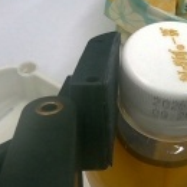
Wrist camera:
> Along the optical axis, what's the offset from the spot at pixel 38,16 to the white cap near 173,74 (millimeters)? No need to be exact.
-291 mm.
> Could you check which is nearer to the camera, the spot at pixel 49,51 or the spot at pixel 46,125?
The spot at pixel 46,125.
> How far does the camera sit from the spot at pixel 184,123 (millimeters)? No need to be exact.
82 mm.
